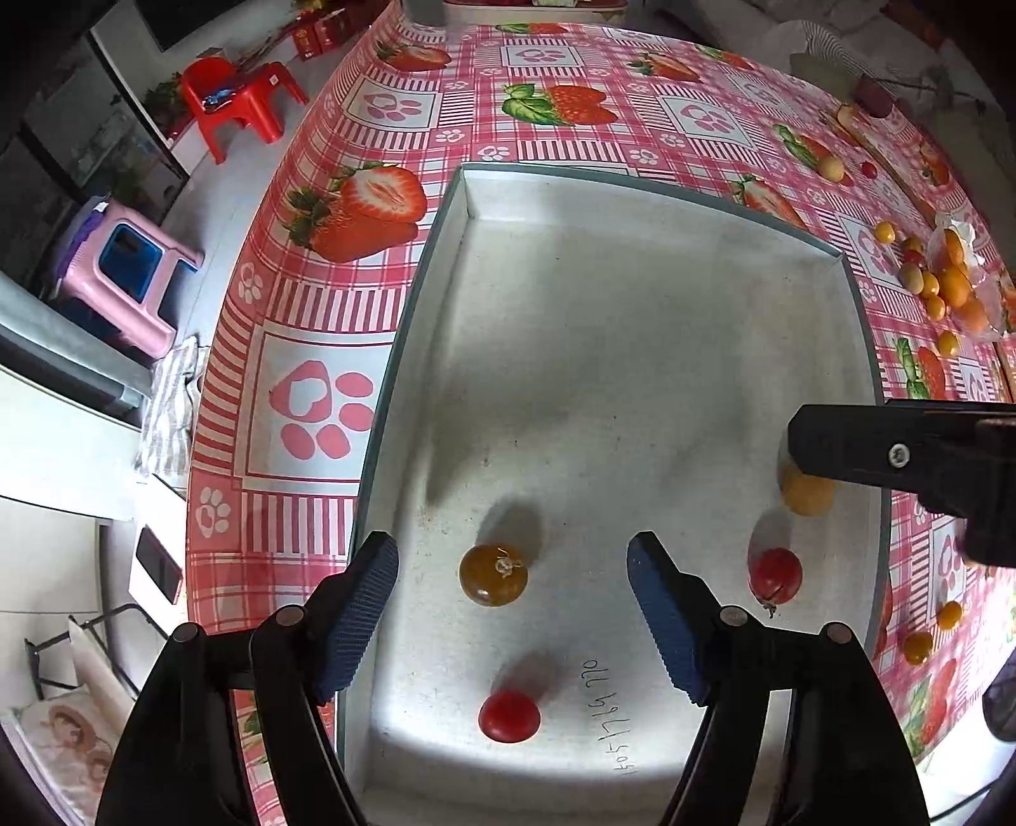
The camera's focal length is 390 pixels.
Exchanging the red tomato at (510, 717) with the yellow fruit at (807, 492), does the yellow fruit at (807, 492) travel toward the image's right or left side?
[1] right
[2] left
[2]

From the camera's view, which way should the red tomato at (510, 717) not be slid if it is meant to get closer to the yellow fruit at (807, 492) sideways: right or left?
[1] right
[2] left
[2]

